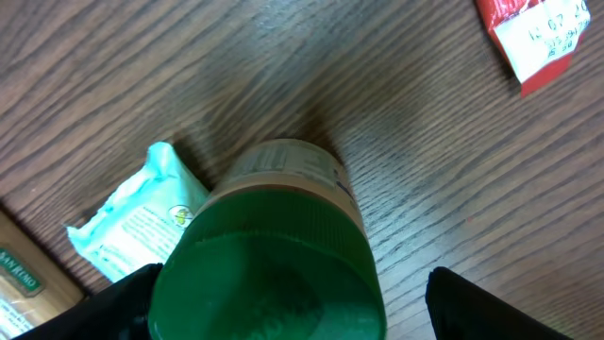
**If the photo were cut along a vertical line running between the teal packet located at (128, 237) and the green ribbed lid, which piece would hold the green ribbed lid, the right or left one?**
right

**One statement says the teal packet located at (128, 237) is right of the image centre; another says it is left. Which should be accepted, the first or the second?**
the second

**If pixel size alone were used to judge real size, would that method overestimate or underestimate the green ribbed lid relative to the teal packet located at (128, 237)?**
overestimate

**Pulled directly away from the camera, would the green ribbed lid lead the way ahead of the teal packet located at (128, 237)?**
no

